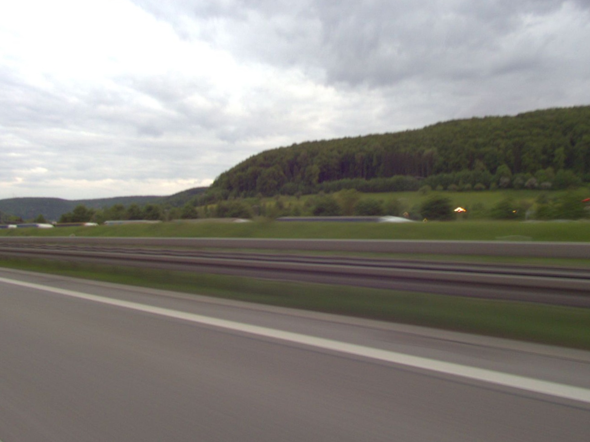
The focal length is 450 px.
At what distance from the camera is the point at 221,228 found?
142 ft

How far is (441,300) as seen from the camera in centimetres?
742

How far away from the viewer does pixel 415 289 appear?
21.5ft

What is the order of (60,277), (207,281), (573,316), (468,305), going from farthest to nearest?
(60,277) > (207,281) > (468,305) > (573,316)

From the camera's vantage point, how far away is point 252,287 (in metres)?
9.77

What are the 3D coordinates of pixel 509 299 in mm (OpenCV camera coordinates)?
(2685, 960, 5723)

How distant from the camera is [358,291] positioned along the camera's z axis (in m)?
8.68

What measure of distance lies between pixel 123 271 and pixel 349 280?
7.67 m

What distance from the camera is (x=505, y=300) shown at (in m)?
5.74

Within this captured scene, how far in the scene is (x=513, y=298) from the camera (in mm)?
5686

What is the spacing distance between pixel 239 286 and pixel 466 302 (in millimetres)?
4851

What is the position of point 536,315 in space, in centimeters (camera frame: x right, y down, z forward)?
(317, 121, 600)

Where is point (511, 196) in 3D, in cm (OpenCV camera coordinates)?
(3382, -376, 7154)

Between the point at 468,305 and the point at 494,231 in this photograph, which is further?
the point at 494,231

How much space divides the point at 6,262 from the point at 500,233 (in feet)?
83.6

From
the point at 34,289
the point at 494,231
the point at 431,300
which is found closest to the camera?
the point at 431,300

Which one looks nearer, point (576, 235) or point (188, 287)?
point (188, 287)

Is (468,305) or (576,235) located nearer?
(468,305)

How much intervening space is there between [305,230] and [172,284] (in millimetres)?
25682

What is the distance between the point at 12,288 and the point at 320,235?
2468cm

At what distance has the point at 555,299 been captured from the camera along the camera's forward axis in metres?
5.40

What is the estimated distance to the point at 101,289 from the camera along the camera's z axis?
11511mm

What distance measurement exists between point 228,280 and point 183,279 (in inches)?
50.7
